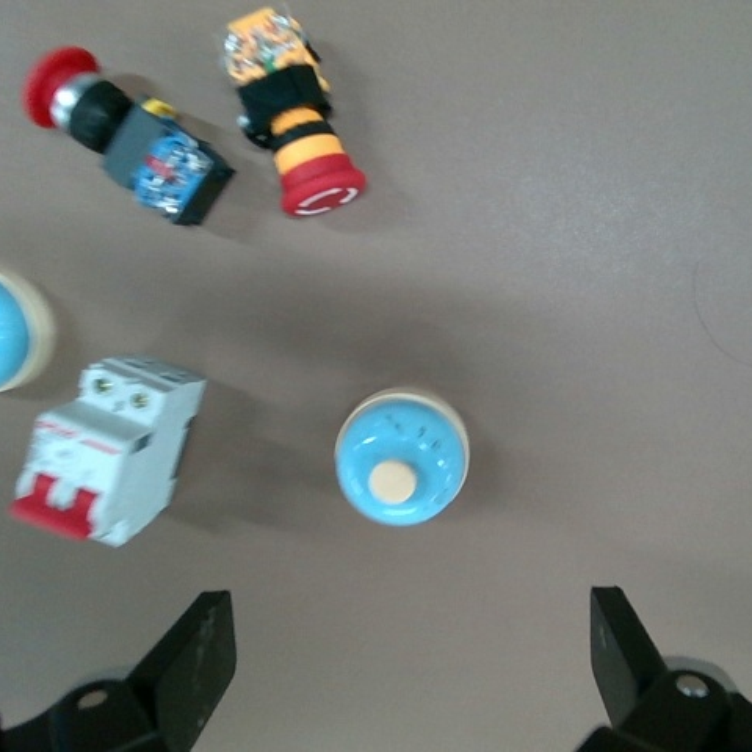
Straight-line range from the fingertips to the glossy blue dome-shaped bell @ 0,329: 9.2in.
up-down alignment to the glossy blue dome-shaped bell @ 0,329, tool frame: 2.7in up.
